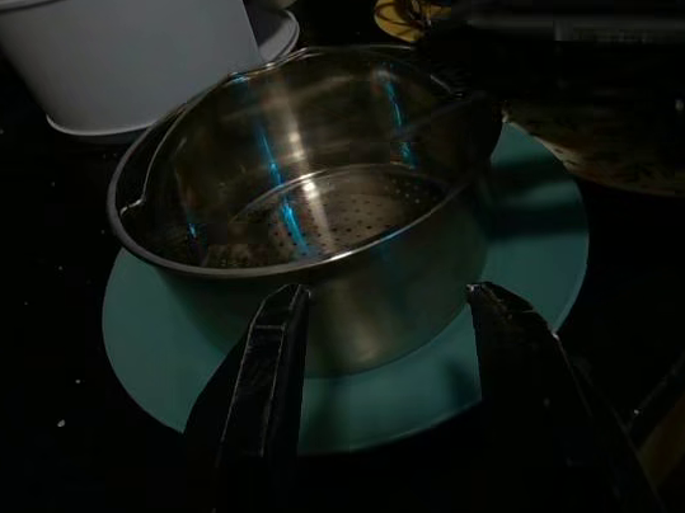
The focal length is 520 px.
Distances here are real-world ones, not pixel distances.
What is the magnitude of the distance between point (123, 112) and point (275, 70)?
0.201m

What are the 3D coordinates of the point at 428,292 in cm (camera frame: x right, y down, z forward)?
(2.8, 1.2, 16.8)

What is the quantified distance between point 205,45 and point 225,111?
0.549 ft

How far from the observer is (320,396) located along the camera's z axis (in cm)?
17.7

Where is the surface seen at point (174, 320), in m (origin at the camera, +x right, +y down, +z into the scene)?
(-0.070, 0.027, 0.215)

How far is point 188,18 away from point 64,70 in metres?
0.098

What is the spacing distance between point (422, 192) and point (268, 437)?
187 mm

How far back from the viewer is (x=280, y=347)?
0.084 m

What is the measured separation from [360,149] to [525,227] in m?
0.091

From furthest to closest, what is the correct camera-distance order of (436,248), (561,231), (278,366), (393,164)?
(393,164) > (561,231) > (436,248) > (278,366)

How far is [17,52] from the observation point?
36.4 cm

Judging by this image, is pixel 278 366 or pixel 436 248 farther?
pixel 436 248

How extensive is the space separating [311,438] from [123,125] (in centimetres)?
31.8

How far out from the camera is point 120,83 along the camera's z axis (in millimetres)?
367

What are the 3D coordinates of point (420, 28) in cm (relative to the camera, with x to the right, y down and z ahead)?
(6.2, -18.3, 40.4)

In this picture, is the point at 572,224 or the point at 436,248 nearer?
the point at 436,248

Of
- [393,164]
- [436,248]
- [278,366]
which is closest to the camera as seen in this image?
[278,366]

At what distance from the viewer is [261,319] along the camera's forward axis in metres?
0.094

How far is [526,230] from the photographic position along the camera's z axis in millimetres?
208

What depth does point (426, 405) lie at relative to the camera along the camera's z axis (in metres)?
0.162

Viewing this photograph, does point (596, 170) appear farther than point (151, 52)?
No

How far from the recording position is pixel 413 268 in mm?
147

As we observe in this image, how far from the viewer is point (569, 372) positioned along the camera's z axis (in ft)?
0.252
